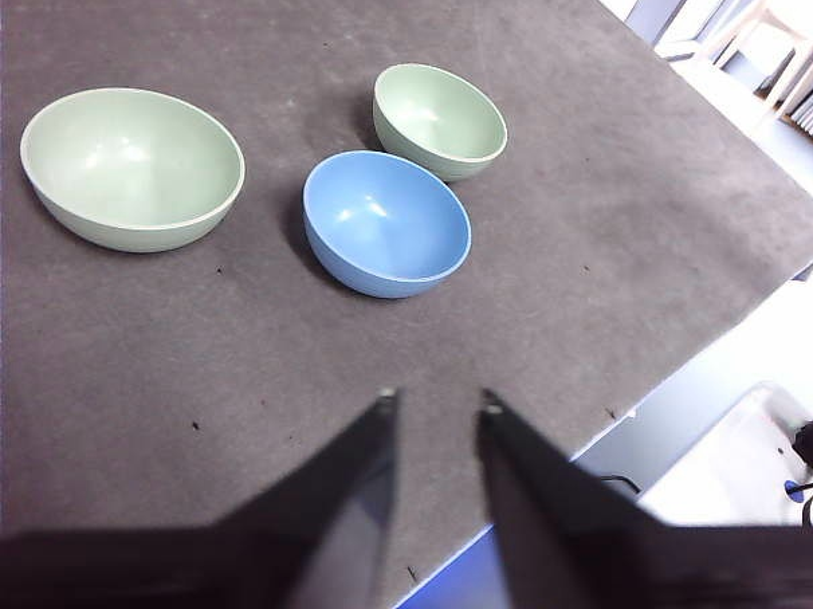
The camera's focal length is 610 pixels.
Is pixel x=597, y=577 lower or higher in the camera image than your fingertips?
lower

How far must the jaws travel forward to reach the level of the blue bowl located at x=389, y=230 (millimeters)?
408 mm

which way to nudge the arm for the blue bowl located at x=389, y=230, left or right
left

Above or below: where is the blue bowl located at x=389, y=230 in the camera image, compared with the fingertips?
above

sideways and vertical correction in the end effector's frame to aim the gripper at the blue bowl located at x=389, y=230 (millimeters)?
left: 44 mm and down: 69 mm

